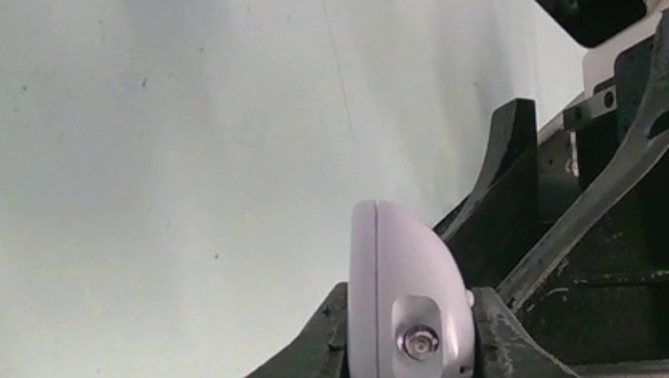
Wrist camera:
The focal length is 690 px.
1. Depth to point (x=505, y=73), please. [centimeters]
56.8
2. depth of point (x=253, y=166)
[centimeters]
37.4
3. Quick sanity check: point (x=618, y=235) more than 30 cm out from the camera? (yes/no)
No.
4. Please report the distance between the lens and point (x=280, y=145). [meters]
0.387
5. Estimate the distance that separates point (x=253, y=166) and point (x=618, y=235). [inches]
9.2
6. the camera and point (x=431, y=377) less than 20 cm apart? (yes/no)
Yes.
